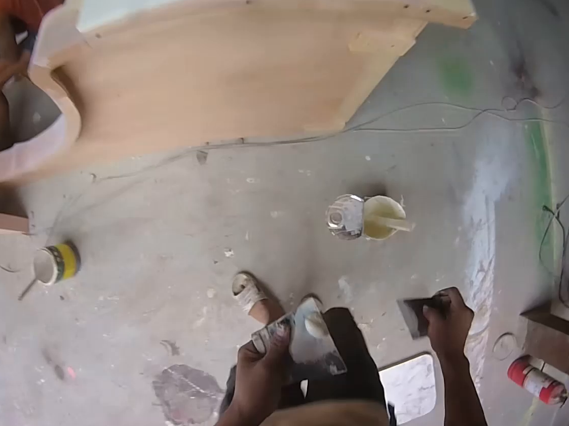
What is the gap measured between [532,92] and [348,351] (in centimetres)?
172.3

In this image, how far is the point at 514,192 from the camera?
1256mm

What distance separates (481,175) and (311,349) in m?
1.284

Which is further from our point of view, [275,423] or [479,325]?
[479,325]

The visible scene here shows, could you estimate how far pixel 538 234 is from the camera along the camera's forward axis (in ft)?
4.045

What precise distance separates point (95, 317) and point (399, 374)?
138.9 cm

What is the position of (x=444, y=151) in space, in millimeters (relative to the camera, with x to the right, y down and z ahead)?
(697, -287, 1232)

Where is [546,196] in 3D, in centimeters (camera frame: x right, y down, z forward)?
(140.3, -13.0, 123.8)

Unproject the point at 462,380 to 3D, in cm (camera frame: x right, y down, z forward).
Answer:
(29.8, 27.9, 40.6)

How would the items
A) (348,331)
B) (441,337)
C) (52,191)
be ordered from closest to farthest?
(441,337)
(348,331)
(52,191)

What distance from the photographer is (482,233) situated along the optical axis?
4.092 feet

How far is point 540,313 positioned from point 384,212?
1.171 meters

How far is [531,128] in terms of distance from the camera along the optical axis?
1236 mm

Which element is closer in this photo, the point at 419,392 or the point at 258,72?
the point at 258,72

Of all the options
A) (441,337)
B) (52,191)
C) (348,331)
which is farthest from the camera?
(52,191)

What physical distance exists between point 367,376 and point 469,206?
0.999m

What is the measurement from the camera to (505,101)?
4.101 ft

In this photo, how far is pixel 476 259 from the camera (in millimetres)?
1245

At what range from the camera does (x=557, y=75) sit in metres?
1.241

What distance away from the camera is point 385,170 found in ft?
4.075

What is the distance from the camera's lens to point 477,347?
4.000 feet

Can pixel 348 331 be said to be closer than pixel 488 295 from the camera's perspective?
Yes

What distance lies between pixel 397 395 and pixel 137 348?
1200mm
